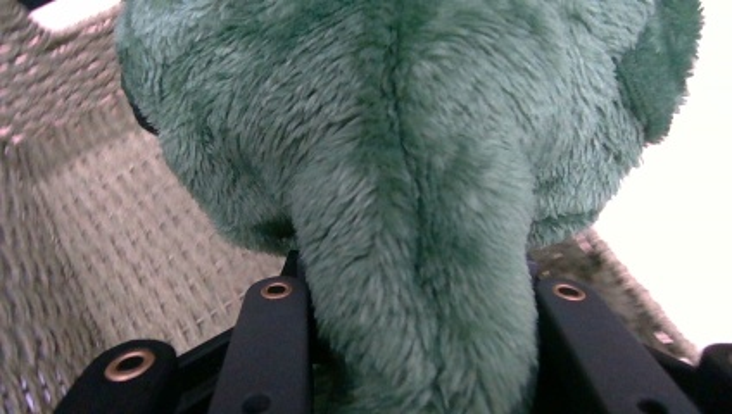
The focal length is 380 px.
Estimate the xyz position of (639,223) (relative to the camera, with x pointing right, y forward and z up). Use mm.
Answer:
(196, 267, -12)

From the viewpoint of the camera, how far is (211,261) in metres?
0.262

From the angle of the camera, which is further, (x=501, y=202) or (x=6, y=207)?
(x=6, y=207)

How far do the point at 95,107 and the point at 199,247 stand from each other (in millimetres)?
146

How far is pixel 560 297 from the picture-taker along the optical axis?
0.233 ft

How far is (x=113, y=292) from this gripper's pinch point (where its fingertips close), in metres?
0.238

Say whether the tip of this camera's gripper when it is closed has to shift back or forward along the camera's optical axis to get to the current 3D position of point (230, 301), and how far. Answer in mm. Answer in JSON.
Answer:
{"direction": "forward", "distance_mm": 140}

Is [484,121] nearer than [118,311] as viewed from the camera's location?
Yes

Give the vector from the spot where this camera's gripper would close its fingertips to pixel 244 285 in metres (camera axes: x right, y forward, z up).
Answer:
(-0.093, 0.143, -0.046)

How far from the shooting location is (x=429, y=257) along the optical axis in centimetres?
6.2

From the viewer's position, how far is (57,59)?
25.1 cm

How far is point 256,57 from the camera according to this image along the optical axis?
6.9 centimetres

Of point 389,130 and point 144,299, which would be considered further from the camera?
point 144,299

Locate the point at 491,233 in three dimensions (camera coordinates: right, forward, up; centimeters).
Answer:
(2.1, 6.2, -0.4)

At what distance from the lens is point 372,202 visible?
0.209 feet

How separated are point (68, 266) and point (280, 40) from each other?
0.283 m

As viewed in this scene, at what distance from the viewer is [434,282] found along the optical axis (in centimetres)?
6.2

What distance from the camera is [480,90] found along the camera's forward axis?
2.55 inches

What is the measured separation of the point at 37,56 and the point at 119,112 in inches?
2.38

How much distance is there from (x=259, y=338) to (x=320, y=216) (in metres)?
0.023

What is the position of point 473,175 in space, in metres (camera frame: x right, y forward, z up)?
(0.018, 0.063, 0.005)

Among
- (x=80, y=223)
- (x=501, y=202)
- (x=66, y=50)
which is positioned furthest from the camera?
(x=80, y=223)

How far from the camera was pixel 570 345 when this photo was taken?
5.8 centimetres

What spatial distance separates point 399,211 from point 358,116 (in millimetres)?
18

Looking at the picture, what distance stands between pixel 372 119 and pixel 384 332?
36 millimetres

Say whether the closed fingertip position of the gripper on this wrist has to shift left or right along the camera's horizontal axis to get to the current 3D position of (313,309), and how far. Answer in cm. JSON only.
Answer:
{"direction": "left", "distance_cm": 2.0}

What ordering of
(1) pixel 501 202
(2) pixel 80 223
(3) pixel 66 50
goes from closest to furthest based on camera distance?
(1) pixel 501 202, (3) pixel 66 50, (2) pixel 80 223
